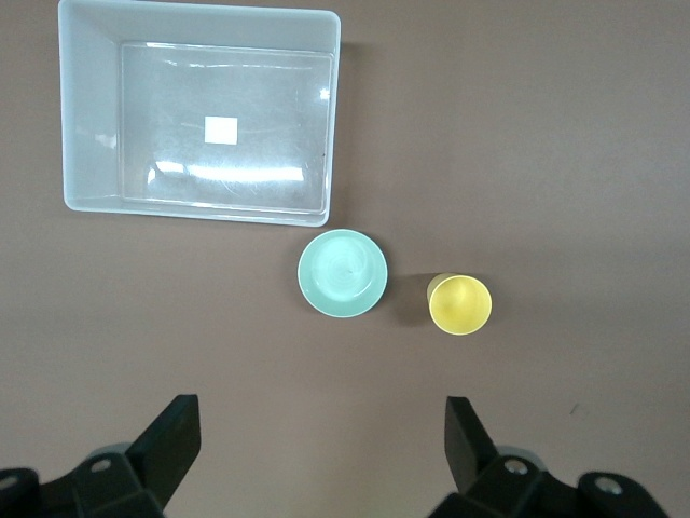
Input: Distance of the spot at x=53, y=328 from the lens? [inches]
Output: 24.2 inches
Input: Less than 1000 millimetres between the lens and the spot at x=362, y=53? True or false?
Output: true
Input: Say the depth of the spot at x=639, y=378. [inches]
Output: 23.9 inches
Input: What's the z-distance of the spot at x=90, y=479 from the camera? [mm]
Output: 99 millimetres
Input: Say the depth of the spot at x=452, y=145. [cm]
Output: 57.1 centimetres
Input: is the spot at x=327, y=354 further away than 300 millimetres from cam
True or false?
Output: true
